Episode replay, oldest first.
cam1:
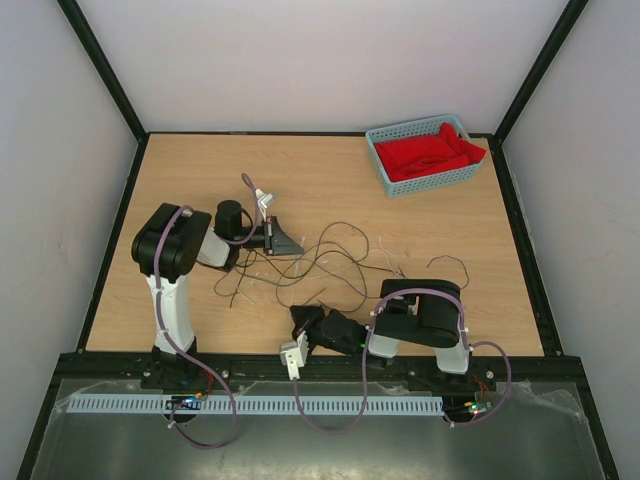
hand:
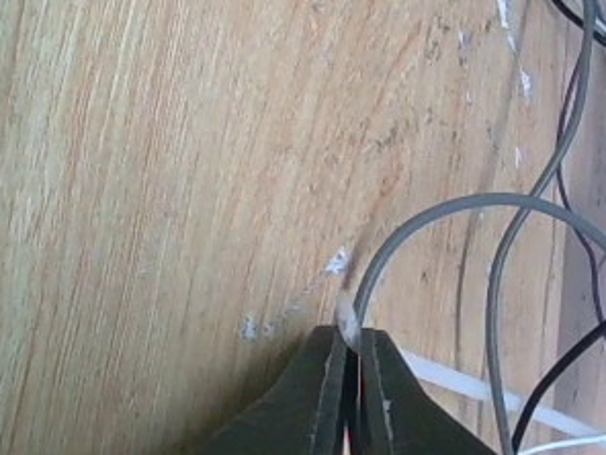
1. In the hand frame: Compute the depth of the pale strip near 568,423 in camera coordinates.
29.0 centimeters
